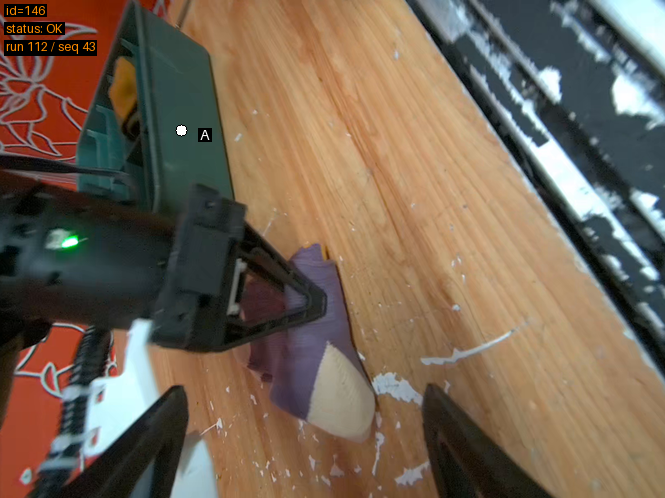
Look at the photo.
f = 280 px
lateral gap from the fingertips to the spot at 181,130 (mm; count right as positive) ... -111
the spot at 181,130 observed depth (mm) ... 268
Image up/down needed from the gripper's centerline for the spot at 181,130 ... up
